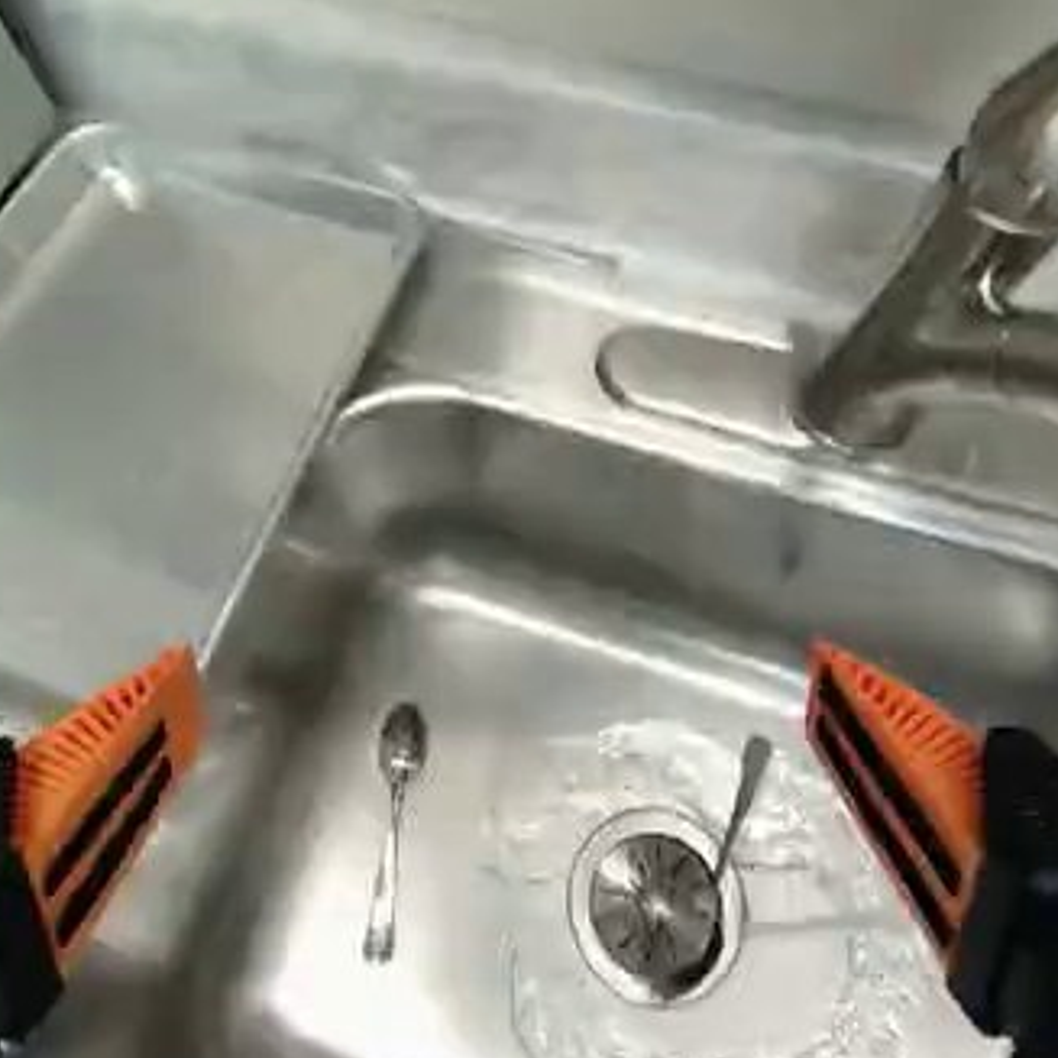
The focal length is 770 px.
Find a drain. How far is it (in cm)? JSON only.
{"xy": [651, 917], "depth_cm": 48.8}
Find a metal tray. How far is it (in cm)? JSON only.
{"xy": [40, 503], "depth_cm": 37.6}
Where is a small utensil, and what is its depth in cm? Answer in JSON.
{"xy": [399, 745], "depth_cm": 52.1}
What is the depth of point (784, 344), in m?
0.404
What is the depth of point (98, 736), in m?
0.142
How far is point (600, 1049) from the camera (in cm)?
46.0
